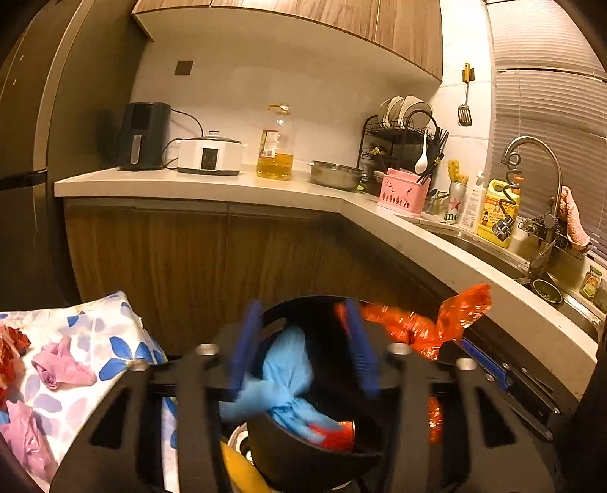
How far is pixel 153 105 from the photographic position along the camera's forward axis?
0.711 metres

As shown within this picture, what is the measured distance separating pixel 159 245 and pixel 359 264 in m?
0.601

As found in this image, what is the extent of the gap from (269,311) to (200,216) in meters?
0.481

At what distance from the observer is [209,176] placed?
753 mm

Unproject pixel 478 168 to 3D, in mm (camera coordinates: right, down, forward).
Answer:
(743, -337, 737)

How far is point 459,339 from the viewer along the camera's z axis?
0.130 m

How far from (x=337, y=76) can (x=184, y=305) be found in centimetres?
136.0

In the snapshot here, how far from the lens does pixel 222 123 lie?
100.6 cm

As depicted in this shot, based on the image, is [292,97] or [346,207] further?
[292,97]

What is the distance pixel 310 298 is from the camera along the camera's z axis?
0.306m

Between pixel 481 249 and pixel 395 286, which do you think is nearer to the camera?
pixel 395 286

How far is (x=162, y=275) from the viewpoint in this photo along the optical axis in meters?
0.664

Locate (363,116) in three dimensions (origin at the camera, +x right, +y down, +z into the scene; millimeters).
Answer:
(359, -773, 1185)

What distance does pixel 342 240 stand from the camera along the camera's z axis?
2.461ft

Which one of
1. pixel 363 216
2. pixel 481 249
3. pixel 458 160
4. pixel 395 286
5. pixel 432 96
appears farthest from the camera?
pixel 432 96

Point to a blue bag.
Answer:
(285, 376)

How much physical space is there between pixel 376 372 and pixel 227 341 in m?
0.057

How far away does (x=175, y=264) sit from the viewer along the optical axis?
665mm
